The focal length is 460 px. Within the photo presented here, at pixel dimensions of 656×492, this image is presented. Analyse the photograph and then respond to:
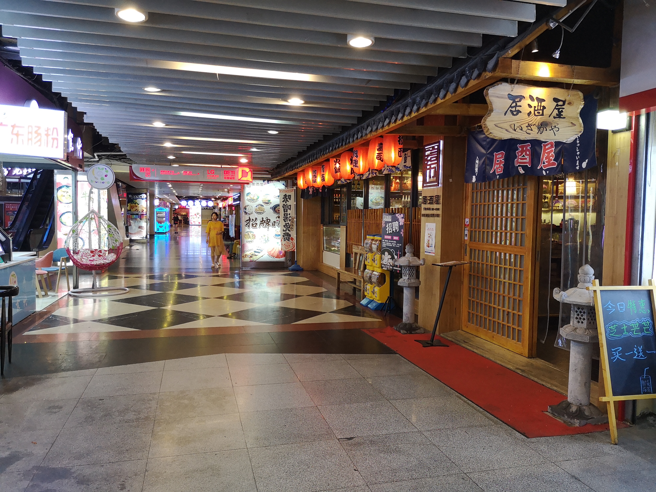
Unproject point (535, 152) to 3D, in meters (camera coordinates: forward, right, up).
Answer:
(4.73, 2.15, 0.96)

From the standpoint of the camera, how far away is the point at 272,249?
531 inches

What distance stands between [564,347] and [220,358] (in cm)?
363

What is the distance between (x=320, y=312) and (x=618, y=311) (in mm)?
4937

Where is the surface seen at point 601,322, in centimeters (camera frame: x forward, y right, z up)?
(338, 202, -56)

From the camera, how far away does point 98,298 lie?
8.68m

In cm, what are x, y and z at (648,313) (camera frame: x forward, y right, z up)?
(354, 248, -52)

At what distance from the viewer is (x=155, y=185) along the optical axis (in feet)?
74.9

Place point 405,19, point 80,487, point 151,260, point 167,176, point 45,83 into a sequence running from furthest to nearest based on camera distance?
point 151,260 > point 167,176 > point 45,83 > point 405,19 > point 80,487

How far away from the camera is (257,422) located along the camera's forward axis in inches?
142

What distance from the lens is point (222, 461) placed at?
3.03m

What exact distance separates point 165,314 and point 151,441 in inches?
174

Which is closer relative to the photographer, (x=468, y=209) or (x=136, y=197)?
(x=468, y=209)

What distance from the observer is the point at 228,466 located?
2.97m

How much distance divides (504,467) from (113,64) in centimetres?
506

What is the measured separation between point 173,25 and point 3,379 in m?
3.69

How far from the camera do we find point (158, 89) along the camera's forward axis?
5480 millimetres

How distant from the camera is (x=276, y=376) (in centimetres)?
469

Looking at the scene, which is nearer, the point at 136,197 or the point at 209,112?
the point at 209,112

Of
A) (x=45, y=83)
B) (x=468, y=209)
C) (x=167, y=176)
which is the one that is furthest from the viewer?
(x=167, y=176)

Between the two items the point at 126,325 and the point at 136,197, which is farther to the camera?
the point at 136,197

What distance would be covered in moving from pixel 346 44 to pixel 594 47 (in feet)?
7.07

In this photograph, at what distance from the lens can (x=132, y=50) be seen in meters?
4.42
